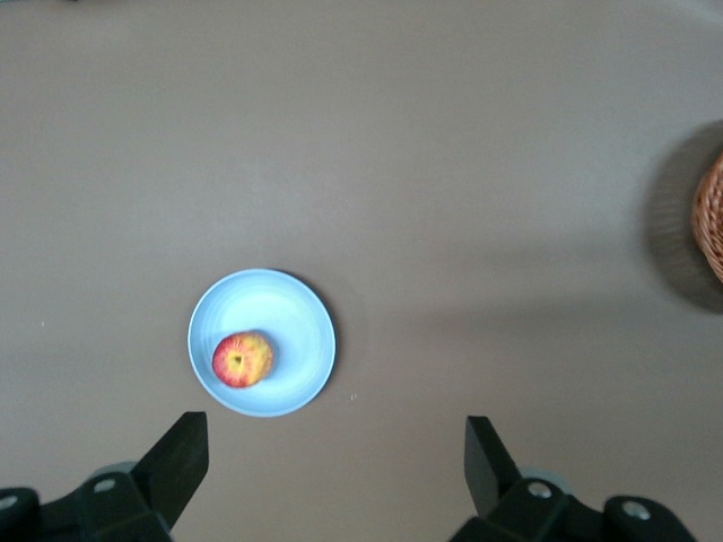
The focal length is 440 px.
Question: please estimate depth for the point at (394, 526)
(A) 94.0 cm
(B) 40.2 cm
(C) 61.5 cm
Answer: (C)

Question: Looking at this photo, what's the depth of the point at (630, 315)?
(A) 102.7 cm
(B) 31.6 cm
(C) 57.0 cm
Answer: (C)

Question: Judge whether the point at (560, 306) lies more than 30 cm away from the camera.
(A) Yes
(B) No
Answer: (A)

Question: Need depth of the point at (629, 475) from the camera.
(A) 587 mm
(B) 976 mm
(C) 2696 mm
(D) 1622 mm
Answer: (A)

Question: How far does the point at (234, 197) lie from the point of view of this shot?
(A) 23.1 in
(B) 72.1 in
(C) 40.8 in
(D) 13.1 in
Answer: (A)

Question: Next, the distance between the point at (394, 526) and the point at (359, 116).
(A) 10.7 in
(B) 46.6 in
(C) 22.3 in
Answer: (C)

